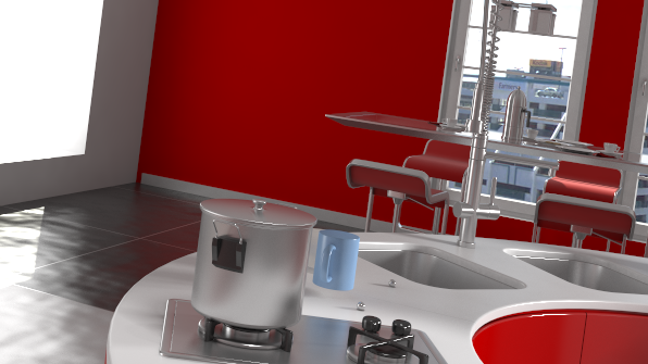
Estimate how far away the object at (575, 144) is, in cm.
531.7
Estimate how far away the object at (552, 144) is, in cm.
508.4
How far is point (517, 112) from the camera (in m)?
5.120
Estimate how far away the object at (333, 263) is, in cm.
186.3
